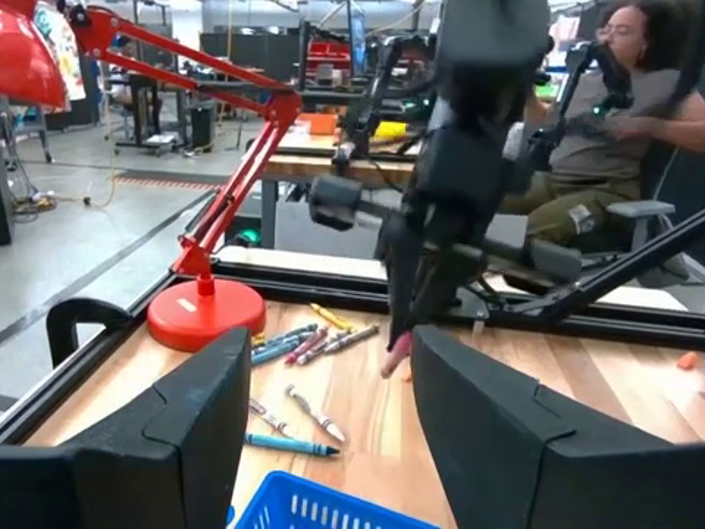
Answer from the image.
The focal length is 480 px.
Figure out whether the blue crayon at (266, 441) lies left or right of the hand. left
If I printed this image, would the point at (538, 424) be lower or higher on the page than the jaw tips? lower
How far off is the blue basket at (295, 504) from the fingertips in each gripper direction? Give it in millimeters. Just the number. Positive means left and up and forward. [+7, -199, +146]
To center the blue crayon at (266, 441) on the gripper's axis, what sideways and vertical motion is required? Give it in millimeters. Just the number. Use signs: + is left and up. [+32, -228]
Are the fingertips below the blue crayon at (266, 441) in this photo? no
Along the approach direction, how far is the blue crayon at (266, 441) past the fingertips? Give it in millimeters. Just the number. 242
